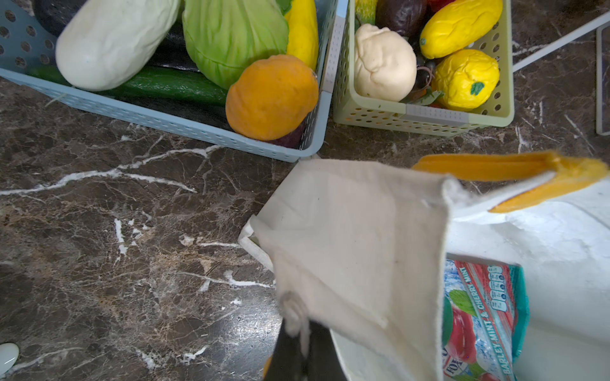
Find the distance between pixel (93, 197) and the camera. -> I'd say 24.6 cm.
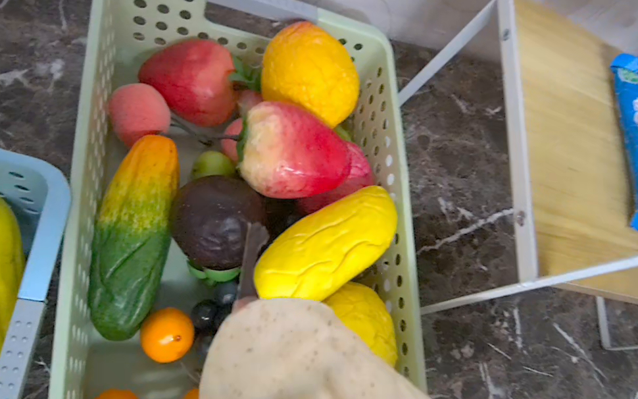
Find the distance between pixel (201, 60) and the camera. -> I'd say 33.4 cm.
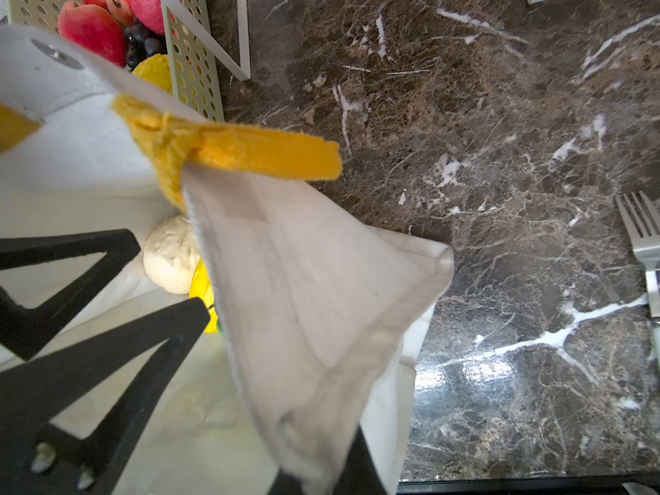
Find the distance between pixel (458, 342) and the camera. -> I'd say 26.1 cm.
